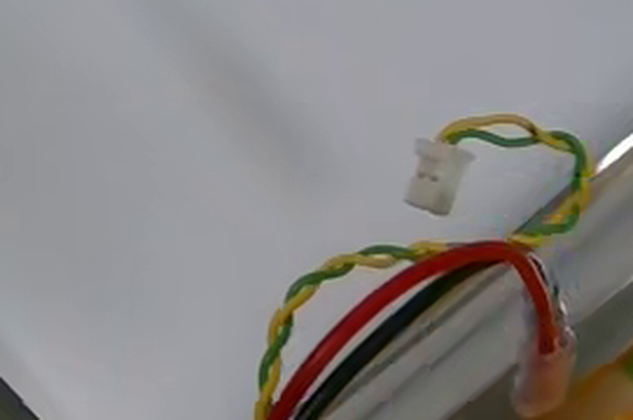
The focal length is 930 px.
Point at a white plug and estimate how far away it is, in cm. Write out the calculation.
Pixel: (440, 171)
Opposite edges: (421, 209), (448, 142)
Size in the image = sqrt((448 - 421)^2 + (209 - 142)^2) = 72 px
Physical size ≈ 1.6 cm
Distance from the camera = focal length * physical size / size in the image = 930 * 1.6 / 72 = 20.7 cm
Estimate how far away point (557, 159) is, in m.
0.196
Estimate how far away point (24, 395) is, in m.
0.231
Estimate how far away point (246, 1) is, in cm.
19.9
